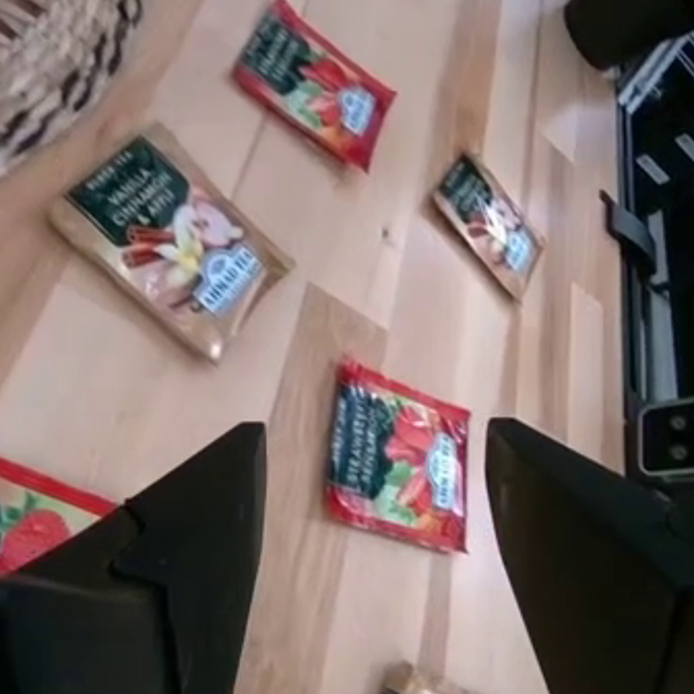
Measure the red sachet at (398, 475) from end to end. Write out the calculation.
Actual size ≈ 6.6 cm
Opposite edges: (394, 539), (404, 384)
Apparent size = √((404 - 394)² + (539 - 384)²) = 155 px
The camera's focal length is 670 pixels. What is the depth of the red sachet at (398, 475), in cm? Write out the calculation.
Distance from the camera = focal length × actual size / apparent size = 670 × 6.6 / 155 = 28.5 cm
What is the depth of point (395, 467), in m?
0.27
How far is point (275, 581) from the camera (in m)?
0.23
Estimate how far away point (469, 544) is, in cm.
29.1
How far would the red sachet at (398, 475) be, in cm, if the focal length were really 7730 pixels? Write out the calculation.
Distance from the camera = focal length × actual size / apparent size = 7730 × 6.6 / 155 = 329.1 cm
